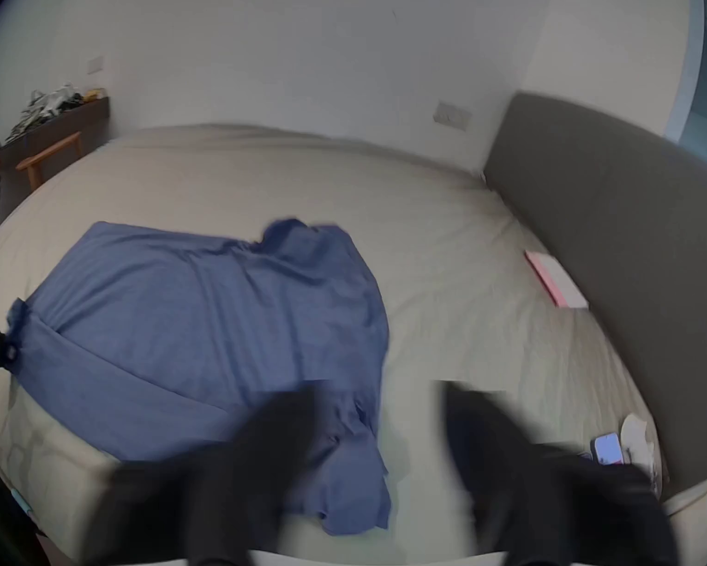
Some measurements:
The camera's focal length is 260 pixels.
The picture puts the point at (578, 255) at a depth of fifty-five centimetres.
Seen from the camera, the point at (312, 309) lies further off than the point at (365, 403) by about ten centimetres.
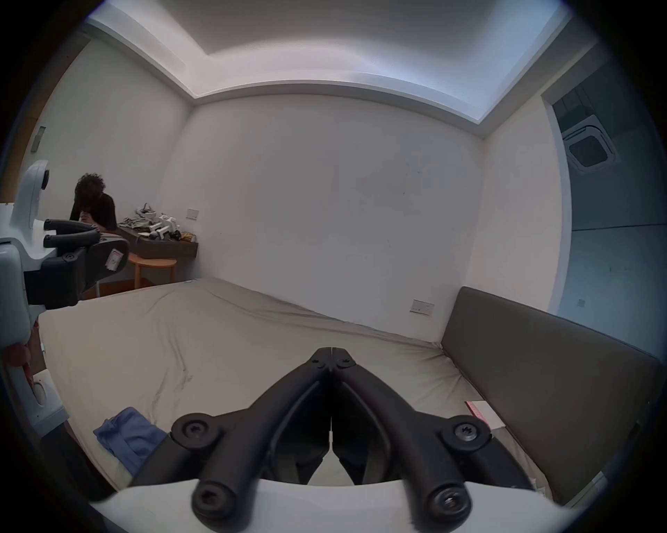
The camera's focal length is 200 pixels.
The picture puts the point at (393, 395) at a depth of six centimetres.
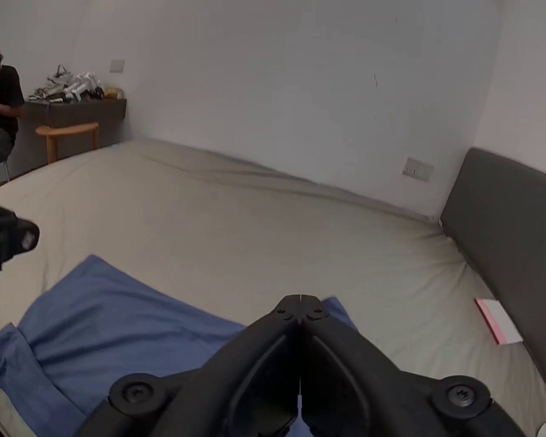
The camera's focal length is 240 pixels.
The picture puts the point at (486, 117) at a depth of eighty-four centimetres.
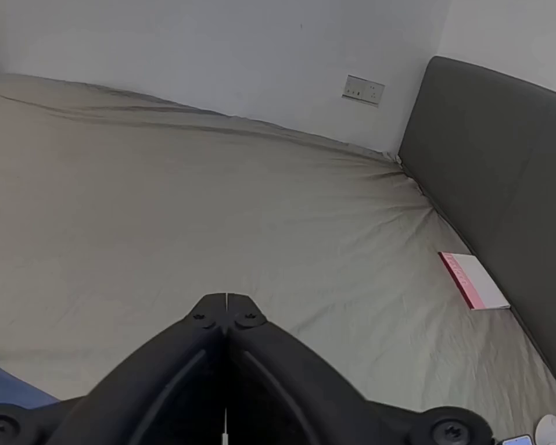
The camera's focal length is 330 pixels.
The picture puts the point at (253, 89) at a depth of one hundred thirty centimetres.
